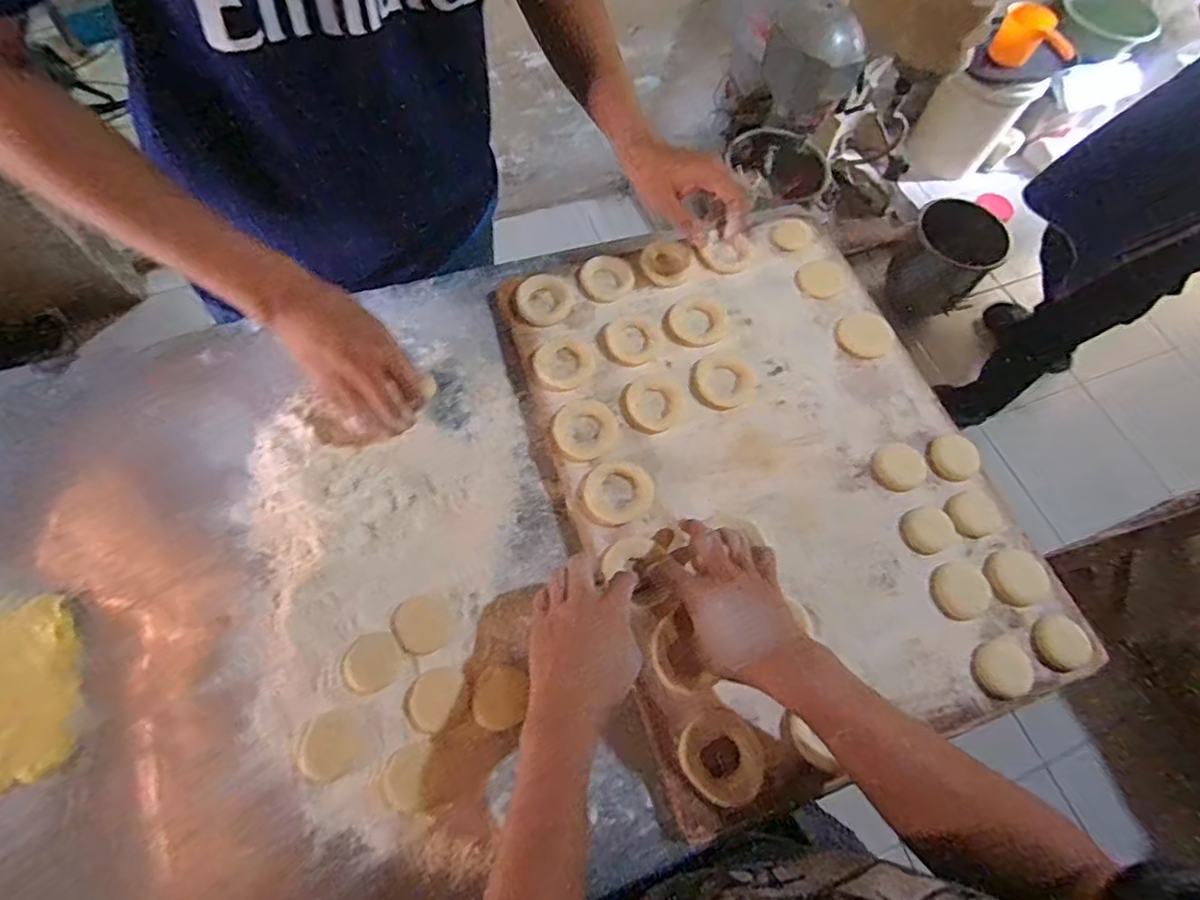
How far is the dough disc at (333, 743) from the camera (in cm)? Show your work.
Edge pixels: (330, 711), (330, 783)
Actual size ≈ 5.9 cm
Size in the image = 783 - 711 = 72 px
Focal length ≈ 590 px
Depth = focal length × actual size / size in the image = 590 × 5.9 / 72 = 48.3 cm
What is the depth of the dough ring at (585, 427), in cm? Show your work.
Edge pixels: (550, 431), (620, 431)
Actual size ≈ 7.3 cm
Size in the image = 620 - 550 = 70 px
Depth = focal length × actual size / size in the image = 590 × 7.3 / 70 = 61.5 cm
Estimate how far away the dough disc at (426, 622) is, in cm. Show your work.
Edge pixels: (391, 624), (453, 624)
Actual size ≈ 5.7 cm
Size in the image = 453 - 391 = 62 px
Depth = focal length × actual size / size in the image = 590 × 5.7 / 62 = 54.2 cm
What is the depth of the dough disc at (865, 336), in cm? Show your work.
Edge pixels: (834, 336), (895, 336)
Actual size ≈ 7.0 cm
Size in the image = 895 - 834 = 61 px
Depth = focal length × actual size / size in the image = 590 × 7.0 / 61 = 67.7 cm
